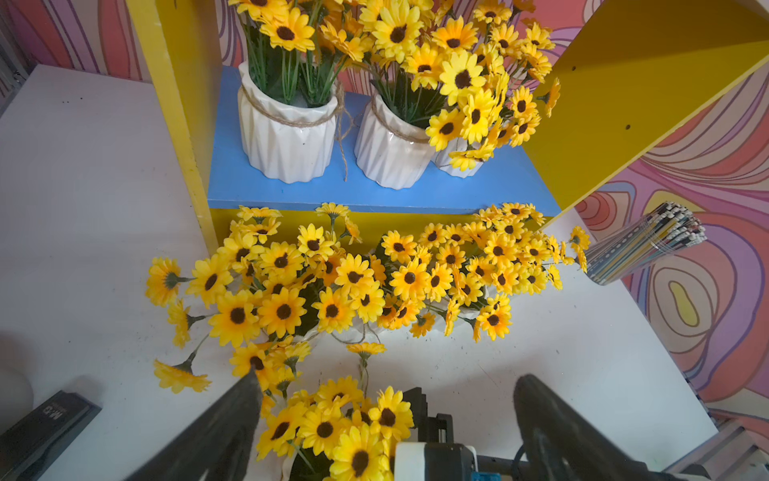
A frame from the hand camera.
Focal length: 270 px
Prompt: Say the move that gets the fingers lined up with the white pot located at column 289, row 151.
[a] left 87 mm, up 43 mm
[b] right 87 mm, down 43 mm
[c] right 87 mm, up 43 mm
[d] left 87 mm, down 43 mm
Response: a

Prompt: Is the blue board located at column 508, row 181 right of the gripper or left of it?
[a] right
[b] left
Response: a

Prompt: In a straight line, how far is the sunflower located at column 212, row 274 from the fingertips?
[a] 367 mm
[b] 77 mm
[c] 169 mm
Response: c

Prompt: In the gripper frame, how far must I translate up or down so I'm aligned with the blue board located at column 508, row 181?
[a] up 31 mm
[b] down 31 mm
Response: b

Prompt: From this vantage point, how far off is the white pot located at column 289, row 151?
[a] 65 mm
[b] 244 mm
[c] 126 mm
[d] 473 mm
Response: b

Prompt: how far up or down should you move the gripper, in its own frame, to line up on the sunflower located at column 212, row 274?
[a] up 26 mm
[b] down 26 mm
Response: b

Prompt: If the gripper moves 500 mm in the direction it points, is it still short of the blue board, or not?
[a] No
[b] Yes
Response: a

